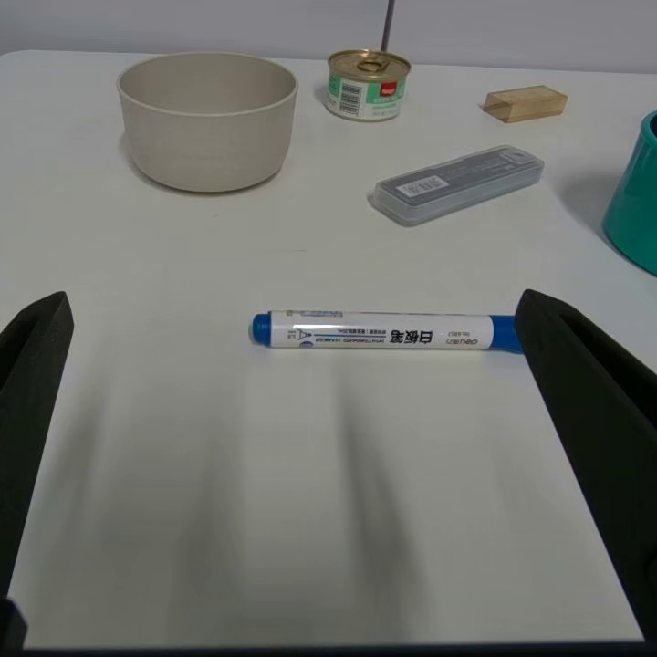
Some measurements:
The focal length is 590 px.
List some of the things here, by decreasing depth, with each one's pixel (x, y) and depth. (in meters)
wooden block: [510, 106]; 0.468 m
tin can: [363, 85]; 0.447 m
gray plastic case: [416, 197]; 0.349 m
beige bowl: [205, 122]; 0.326 m
whiteboard marker: [285, 328]; 0.261 m

